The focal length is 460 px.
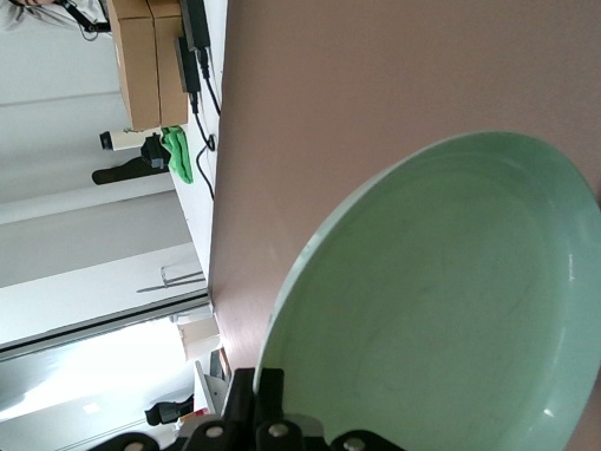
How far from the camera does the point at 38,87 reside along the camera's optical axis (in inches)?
100.24

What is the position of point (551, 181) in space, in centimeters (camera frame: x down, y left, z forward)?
(-1.7, -9.9, 18.2)

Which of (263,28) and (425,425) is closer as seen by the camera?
(425,425)

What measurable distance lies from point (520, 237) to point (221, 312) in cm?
114.3

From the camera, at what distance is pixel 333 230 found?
0.15 meters

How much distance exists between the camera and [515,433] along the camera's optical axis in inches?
8.52

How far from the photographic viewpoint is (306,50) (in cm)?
44.2

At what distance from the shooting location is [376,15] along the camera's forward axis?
32.8 centimetres

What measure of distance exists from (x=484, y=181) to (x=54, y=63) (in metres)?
2.87

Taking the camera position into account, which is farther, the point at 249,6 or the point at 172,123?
the point at 172,123

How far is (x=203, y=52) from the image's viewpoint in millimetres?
793

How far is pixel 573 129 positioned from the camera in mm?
213

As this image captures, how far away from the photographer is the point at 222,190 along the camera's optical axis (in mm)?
917

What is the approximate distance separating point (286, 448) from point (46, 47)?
288.0 cm

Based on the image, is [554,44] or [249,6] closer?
[554,44]

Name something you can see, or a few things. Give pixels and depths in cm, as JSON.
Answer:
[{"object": "green plate", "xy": [449, 311], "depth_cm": 19.7}]

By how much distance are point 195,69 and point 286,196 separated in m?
0.46

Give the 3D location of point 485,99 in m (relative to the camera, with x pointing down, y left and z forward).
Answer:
(-0.070, -0.103, 0.257)
